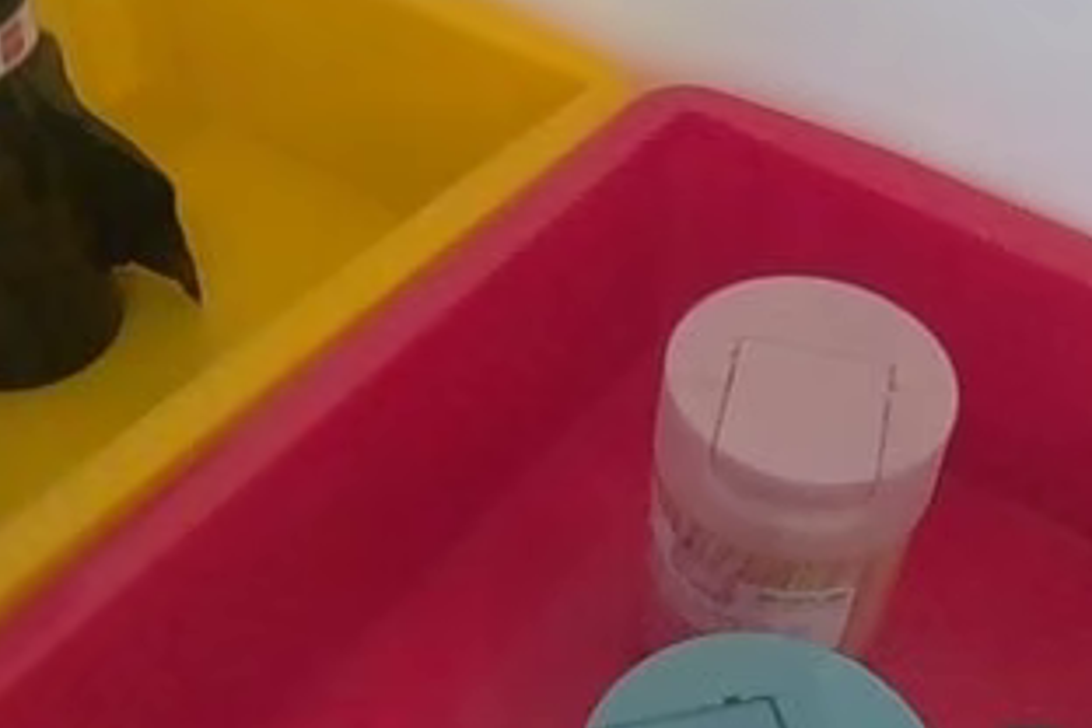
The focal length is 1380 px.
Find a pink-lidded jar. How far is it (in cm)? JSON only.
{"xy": [810, 393], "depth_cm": 22.7}
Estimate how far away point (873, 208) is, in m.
0.292
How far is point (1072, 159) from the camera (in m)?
0.285
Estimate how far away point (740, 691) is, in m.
0.185
